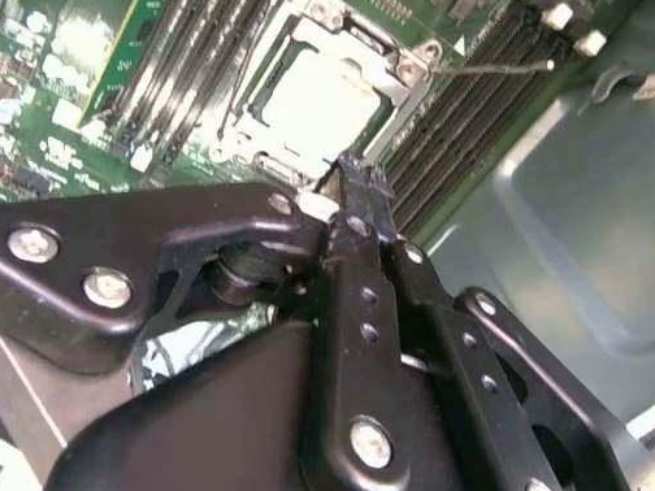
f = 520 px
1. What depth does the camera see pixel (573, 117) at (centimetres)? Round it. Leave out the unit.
23
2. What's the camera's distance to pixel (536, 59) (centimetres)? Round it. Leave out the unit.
23
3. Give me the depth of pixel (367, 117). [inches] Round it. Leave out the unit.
9
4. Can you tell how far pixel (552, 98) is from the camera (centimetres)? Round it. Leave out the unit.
24
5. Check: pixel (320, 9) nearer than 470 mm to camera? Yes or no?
Yes.
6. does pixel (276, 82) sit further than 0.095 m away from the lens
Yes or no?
Yes.
